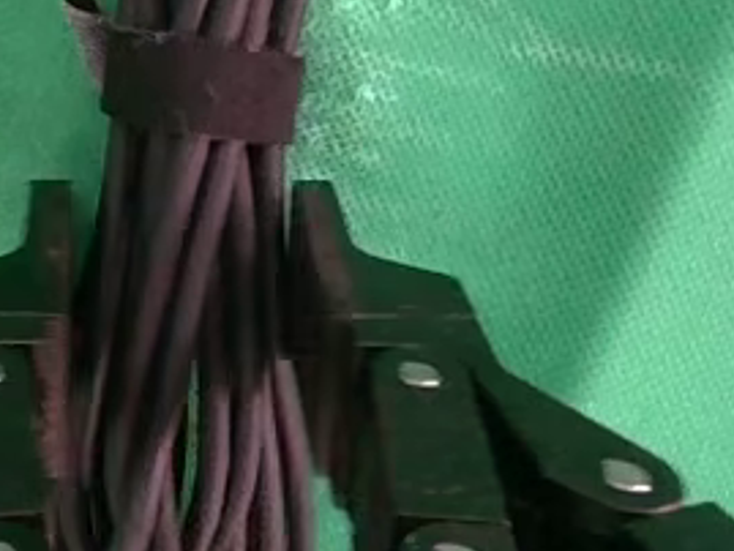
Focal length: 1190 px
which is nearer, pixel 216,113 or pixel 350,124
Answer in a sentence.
That would be pixel 216,113.
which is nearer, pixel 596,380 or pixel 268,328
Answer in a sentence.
That would be pixel 268,328.
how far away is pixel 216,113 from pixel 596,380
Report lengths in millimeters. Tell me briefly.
Roughly 71 mm.
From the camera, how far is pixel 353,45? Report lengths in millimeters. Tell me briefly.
Somewhere near 154 mm.
